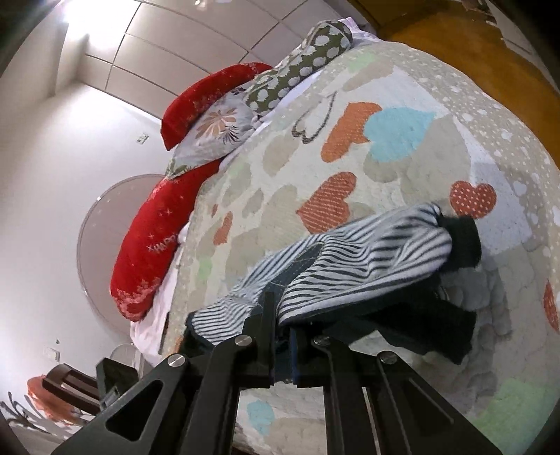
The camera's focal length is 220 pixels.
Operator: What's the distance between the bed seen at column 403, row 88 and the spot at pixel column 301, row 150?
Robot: Approx. 20.6 cm
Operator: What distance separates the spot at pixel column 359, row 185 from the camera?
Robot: Approx. 22.2 cm
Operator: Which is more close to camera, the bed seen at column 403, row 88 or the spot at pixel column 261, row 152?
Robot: The bed seen at column 403, row 88
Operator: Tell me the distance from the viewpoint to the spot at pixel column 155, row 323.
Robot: Approx. 79.2 cm
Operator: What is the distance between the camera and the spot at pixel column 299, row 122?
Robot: Approx. 39.6 cm
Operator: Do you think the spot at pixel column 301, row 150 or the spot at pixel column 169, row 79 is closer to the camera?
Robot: The spot at pixel column 301, row 150
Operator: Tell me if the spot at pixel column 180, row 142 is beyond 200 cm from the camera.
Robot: No
